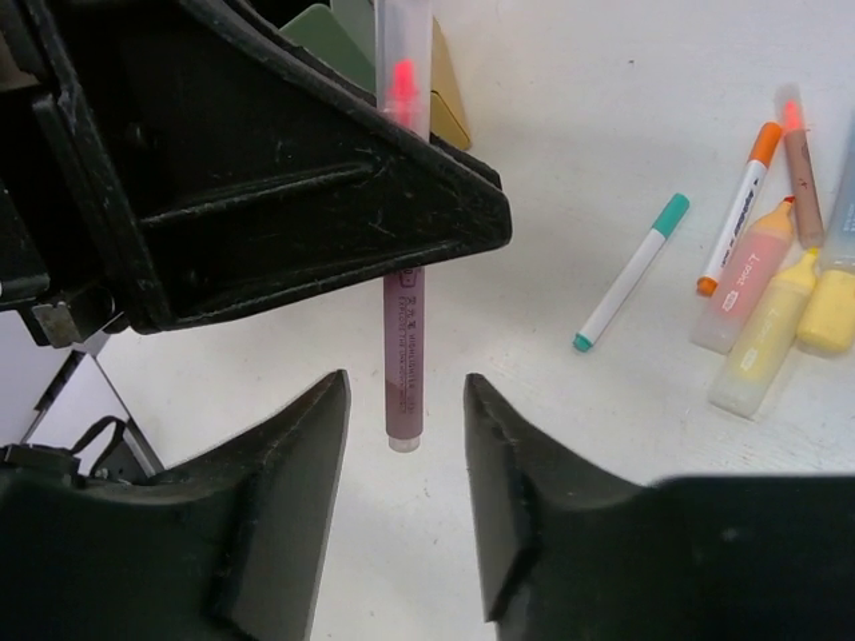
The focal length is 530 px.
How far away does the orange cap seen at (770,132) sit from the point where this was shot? Its depth is about 330 mm.
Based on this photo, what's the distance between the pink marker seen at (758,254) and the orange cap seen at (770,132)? My estimate is 91 mm.
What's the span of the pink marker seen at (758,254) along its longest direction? I make the pink marker seen at (758,254) about 103 mm.
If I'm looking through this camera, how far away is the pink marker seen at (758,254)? Roughly 300 mm from the viewpoint.
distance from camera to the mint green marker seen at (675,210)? Close to 344 mm.
